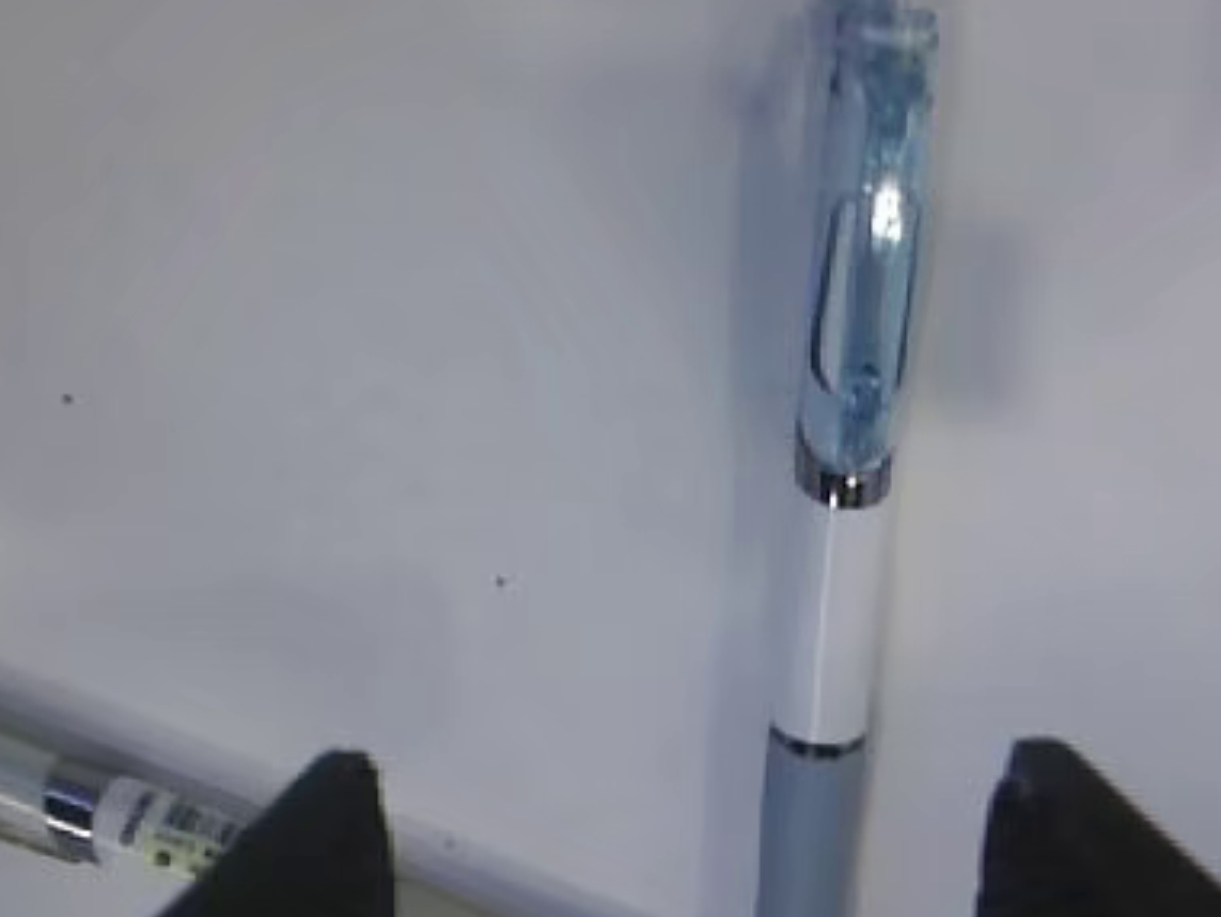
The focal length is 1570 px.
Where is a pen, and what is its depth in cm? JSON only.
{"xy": [879, 104], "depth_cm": 16.7}
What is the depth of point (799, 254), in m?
0.180
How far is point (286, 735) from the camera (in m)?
0.205
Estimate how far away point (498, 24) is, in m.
0.176
